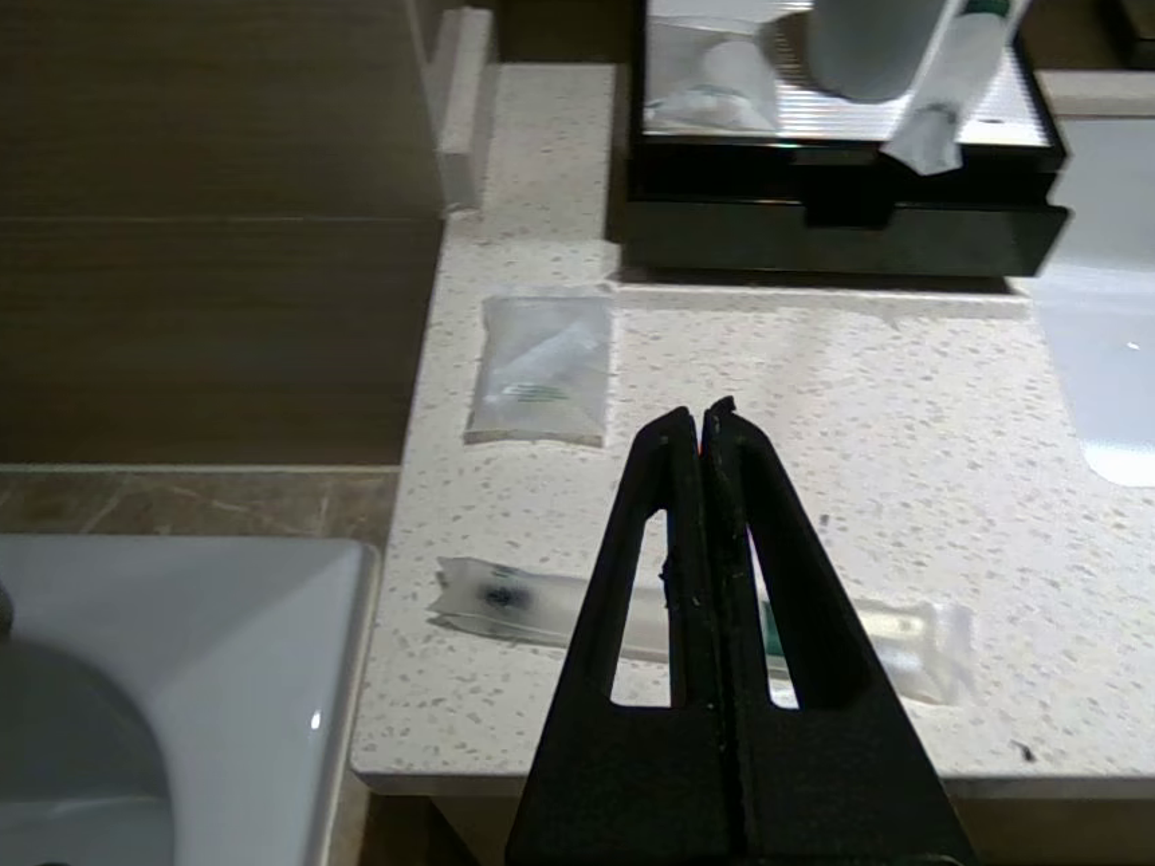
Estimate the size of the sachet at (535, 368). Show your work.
Actual size ~ 6.1 cm
Edge pixels: (479, 365), (609, 374)
Size in pixels = sqrt((609 - 479)**2 + (374 - 365)**2) = 130 px
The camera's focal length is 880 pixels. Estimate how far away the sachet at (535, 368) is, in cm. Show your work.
Distance = focal length * actual size / size in pixels = 880 * 6.1 / 130 = 41.3 cm
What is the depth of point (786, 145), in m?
0.416
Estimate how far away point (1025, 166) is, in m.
0.417
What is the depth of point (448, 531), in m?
0.376
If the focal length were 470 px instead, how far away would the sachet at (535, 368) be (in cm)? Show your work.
Distance = focal length * actual size / size in pixels = 470 * 6.1 / 130 = 22.1 cm
